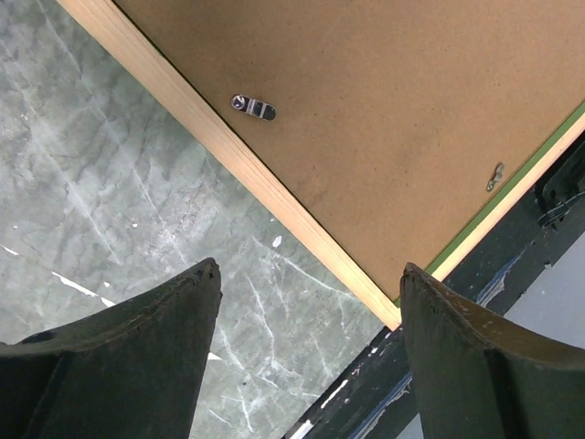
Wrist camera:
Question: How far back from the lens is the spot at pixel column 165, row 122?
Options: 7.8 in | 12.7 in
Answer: 7.8 in

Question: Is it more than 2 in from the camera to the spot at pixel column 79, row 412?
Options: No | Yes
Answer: Yes

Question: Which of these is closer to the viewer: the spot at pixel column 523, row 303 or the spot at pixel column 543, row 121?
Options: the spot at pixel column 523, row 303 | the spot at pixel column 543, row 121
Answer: the spot at pixel column 543, row 121

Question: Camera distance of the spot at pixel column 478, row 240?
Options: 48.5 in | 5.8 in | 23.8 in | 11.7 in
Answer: 11.7 in

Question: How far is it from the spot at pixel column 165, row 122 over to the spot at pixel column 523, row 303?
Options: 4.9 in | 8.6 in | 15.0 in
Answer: 15.0 in

